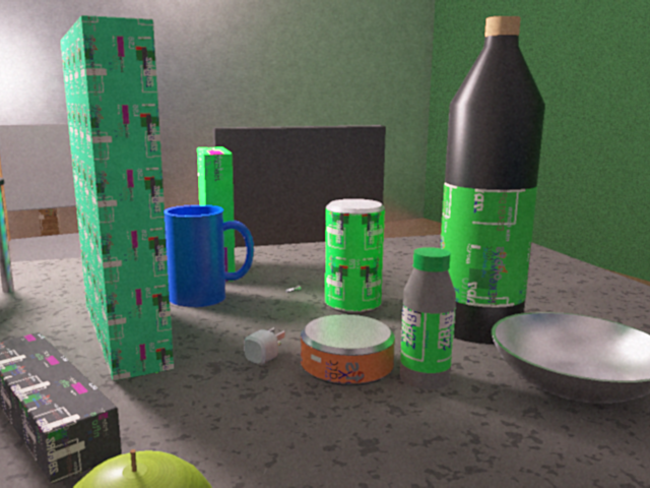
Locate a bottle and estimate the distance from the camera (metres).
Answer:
(492,183), 0.545 metres

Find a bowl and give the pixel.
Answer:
[584, 356]

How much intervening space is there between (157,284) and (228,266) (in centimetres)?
27.3

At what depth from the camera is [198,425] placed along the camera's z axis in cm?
42.8

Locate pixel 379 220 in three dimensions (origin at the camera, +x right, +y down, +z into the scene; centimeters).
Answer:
(6.0, -2.6, 64.0)

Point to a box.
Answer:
(52, 406)

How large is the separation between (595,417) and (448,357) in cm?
11.7

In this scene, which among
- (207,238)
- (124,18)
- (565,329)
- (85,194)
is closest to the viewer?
(124,18)

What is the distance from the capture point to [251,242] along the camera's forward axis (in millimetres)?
694

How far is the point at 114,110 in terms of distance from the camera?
0.443 metres

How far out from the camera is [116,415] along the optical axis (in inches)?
14.94

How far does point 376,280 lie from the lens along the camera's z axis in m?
0.656

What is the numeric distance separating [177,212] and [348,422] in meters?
0.369

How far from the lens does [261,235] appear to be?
90.17 inches

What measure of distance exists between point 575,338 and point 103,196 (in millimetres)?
445

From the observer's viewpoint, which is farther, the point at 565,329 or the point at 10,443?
the point at 565,329

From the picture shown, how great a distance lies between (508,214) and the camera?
0.552 meters

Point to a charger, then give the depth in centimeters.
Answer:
(262, 346), 51.9 centimeters

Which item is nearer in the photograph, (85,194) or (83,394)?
(83,394)

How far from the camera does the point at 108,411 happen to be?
14.76 inches

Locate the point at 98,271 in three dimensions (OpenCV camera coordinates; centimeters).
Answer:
(-20.3, 2.5, 50.3)
